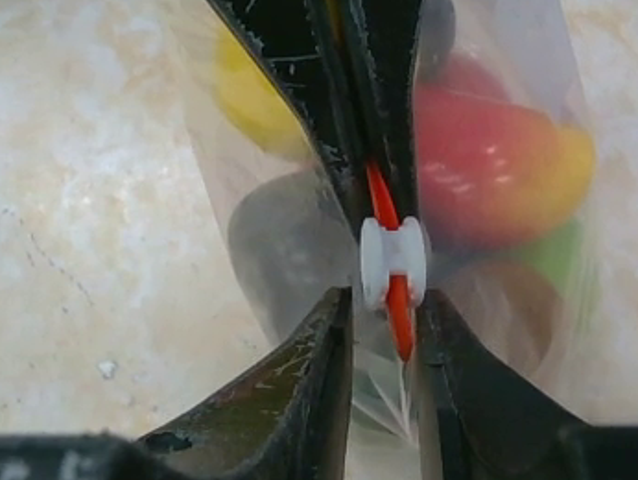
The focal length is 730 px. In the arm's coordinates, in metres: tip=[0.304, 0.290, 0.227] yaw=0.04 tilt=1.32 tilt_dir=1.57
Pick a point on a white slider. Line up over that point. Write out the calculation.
White slider: pixel (391, 261)
Going straight down, the gripper lands at: (385, 301)
Offset right in the picture ≈ -0.002 m
Offset up in the picture ≈ 0.002 m
Picture right, in the arm's axes = (cos(yaw), sin(yaw)) = (cos(0.04), sin(0.04)) = (0.999, 0.040)
Picture up, in the arm's axes = (-sin(yaw), cos(yaw)) = (-0.040, 0.999)
Move = offset right × picture right + offset up × picture up = -0.002 × (0.999, 0.040) + 0.002 × (-0.040, 0.999) = (-0.002, 0.002) m
New position = tip + move = (0.304, 0.290) + (-0.002, 0.002) = (0.302, 0.292) m
Distance to move = √((-0.002)² + 0.002²) = 0.003 m
Lined up already (within 0.02 m)? 0.003 < 0.02, so yes
